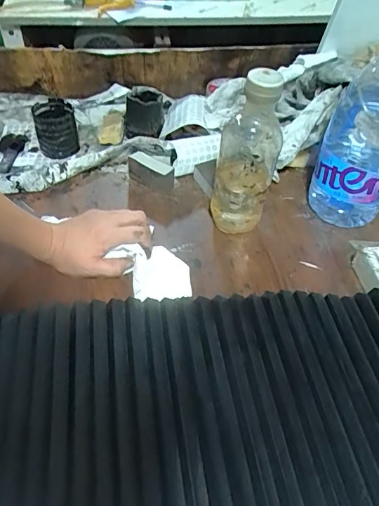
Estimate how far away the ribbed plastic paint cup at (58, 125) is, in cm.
68.5
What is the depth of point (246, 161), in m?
0.48
